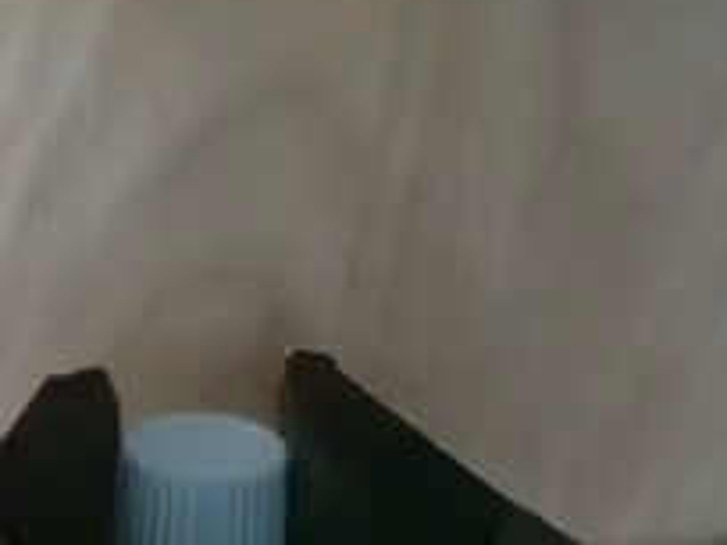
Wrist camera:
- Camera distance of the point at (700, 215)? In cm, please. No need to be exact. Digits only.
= 12
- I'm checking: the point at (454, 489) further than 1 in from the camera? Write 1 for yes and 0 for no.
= 1
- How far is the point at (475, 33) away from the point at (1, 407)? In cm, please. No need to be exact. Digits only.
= 6
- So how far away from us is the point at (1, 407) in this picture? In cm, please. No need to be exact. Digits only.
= 11
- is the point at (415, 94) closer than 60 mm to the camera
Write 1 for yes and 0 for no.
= 0
